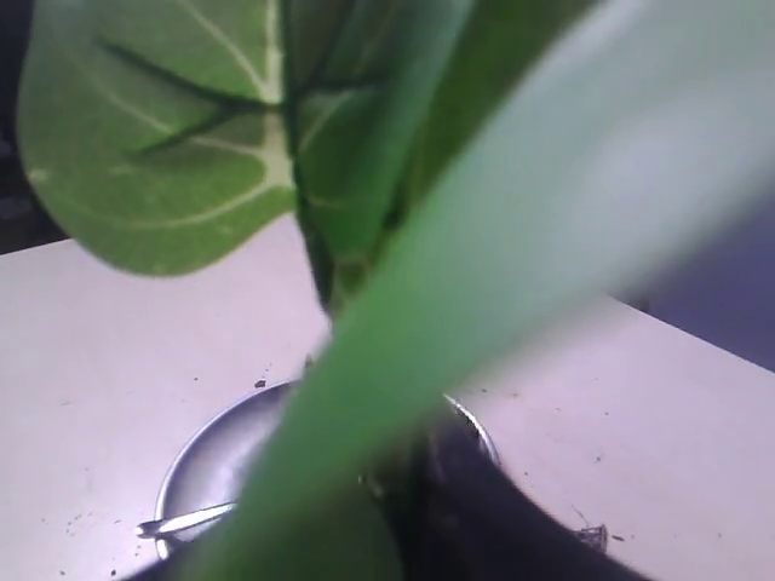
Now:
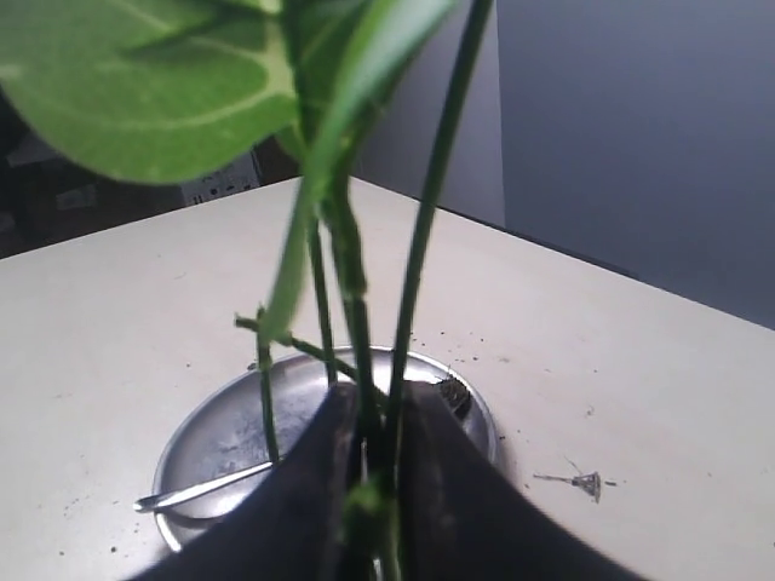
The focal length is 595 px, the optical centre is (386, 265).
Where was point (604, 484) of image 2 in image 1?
[611, 538]
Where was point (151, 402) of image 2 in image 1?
[158, 416]
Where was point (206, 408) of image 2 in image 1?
[212, 429]
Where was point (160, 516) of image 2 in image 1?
[161, 542]
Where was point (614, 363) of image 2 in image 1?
[626, 406]
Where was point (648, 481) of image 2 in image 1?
[655, 536]
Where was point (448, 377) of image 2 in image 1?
[457, 412]
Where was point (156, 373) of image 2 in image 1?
[164, 385]
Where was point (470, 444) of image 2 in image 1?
on the gripper
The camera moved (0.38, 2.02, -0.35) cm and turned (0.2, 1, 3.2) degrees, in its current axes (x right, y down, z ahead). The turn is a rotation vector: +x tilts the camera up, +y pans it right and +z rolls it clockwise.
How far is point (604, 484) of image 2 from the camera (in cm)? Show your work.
Same point in image 1: (611, 538)
Lens distortion: small
With the camera's turn undone = (611, 538) rotated by (-0.2, -1, -3.2) degrees = (614, 526)
Parallax in y = 526 - 484 = 42 px
Pixels from centre = 526 - 265 = 261 px
Depth = (focal length * move down - pixels from centre * move ahead) / parallax = (595 * 2.02 - 261 * (-0.35)) / 42 = (1201.9 - (-91.35)) / 42 = 1293.25 / 42 = 30.8 cm
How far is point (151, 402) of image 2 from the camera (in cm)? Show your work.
Same point in image 1: (158, 416)
Lens distortion: small
With the camera's turn undone = (158, 416) rotated by (-0.2, -1, -3.2) degrees = (155, 432)
Parallax in y = 432 - 402 = 30 px
Pixels from centre = 432 - 265 = 167 px
Depth = (focal length * move down - pixels from centre * move ahead) / parallax = (595 * 2.02 - 167 * (-0.35)) / 30 = (1201.9 - (-58.45)) / 30 = 1260.35 / 30 = 42.0 cm
